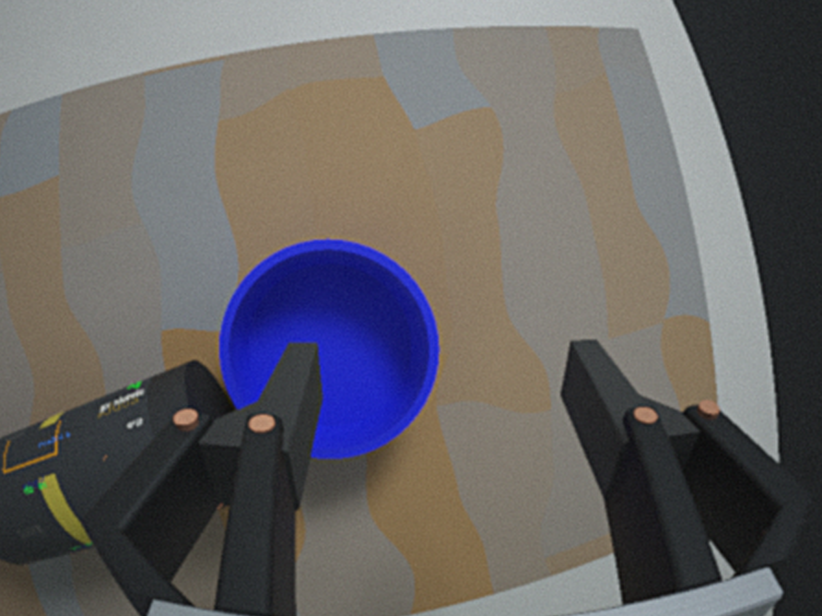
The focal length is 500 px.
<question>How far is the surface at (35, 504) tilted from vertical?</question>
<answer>about 89 deg</answer>
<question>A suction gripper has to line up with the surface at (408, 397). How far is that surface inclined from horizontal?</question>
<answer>about 81 deg</answer>
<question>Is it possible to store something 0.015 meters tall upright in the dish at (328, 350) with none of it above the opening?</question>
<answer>yes</answer>
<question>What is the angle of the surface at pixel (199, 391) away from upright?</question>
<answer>about 0 deg</answer>
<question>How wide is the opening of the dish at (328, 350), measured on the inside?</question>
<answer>about 0.072 meters</answer>
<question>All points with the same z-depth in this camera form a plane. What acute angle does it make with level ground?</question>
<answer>about 8 deg</answer>
